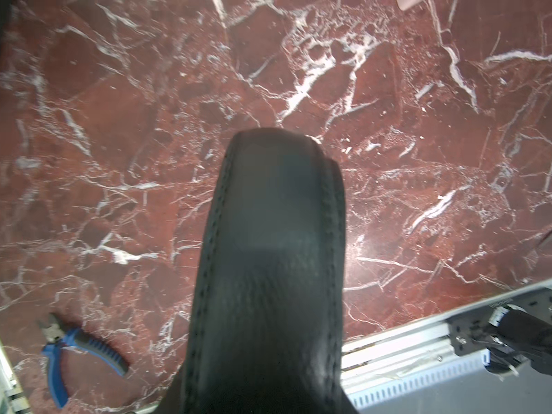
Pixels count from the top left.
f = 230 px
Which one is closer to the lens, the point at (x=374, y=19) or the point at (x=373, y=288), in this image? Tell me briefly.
It looks like the point at (x=374, y=19) is nearer.
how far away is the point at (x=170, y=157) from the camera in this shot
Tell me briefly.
The point at (x=170, y=157) sits about 33.7cm away.
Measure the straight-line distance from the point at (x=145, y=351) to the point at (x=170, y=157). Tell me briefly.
Around 30.3cm.
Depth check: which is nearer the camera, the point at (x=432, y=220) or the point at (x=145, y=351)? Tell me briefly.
Looks like the point at (x=145, y=351).
